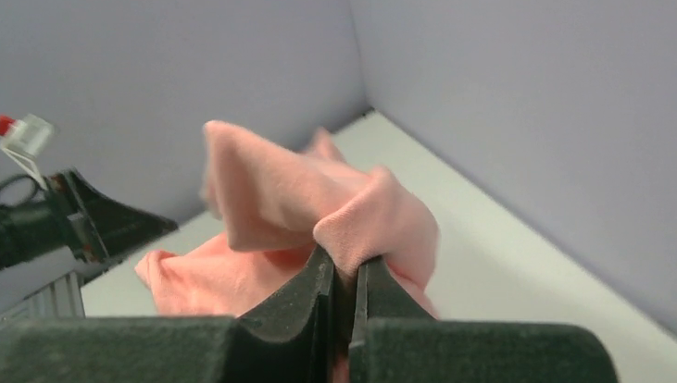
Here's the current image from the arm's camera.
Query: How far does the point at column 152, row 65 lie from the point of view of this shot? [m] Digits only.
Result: 0.682
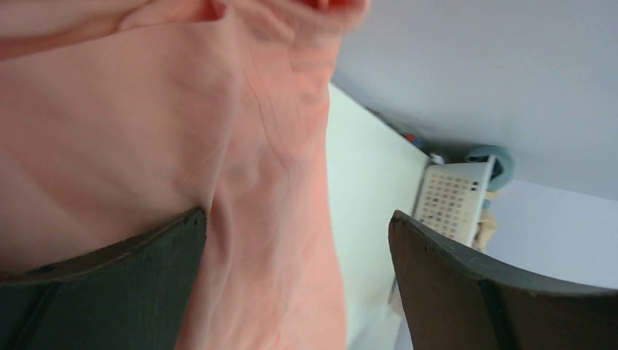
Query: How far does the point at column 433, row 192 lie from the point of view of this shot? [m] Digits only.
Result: 0.561
